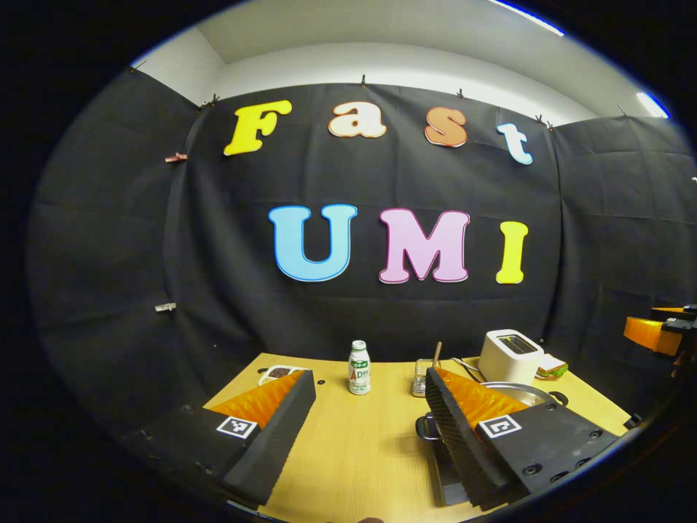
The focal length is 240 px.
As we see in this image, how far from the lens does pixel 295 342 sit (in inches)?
33.92

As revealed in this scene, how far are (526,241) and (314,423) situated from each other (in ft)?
3.670

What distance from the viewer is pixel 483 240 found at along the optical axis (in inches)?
32.90

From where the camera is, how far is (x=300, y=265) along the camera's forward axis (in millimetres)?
854

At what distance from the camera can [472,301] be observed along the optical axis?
0.849 metres

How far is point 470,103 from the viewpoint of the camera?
80.5 centimetres

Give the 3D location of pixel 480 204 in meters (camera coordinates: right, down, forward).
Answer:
(0.531, -0.268, 0.812)

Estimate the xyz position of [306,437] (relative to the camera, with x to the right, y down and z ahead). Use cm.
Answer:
(-11.5, 47.8, 39.9)

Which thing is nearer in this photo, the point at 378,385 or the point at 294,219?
the point at 378,385

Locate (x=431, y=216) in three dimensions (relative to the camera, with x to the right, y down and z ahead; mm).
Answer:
(318, -197, 839)

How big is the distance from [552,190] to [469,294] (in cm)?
75.0

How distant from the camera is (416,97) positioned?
840 millimetres

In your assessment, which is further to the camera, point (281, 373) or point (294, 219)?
point (294, 219)

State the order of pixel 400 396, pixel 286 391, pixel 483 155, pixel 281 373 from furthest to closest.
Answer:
pixel 483 155 → pixel 281 373 → pixel 400 396 → pixel 286 391

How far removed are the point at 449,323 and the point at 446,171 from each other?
70.5 centimetres

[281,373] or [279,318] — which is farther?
[279,318]

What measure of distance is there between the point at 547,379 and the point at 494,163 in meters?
0.995

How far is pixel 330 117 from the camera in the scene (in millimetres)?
865

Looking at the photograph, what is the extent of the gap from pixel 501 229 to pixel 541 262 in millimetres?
299

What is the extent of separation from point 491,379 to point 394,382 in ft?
1.042

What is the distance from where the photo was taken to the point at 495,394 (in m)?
0.086

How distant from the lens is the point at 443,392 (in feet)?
0.334

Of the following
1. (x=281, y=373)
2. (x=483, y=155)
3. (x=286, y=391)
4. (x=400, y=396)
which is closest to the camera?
(x=286, y=391)
